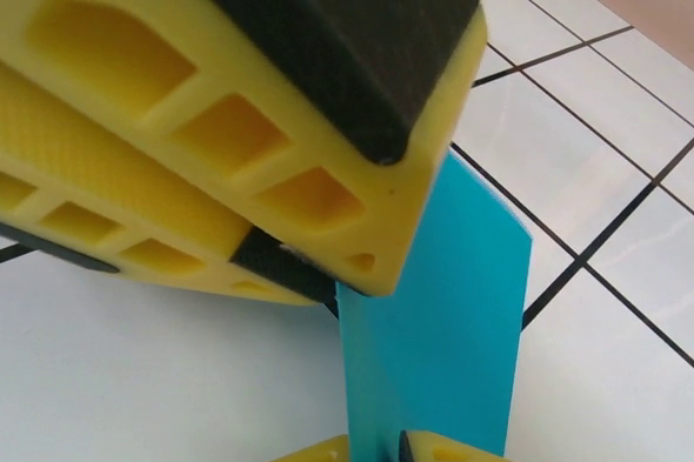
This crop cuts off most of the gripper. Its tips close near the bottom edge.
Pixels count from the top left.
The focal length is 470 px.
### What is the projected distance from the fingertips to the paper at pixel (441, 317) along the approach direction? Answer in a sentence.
Along the gripper's pointing direction, the paper at pixel (441, 317) lies ahead of the fingertips by 50 mm.

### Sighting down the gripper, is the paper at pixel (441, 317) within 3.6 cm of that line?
yes

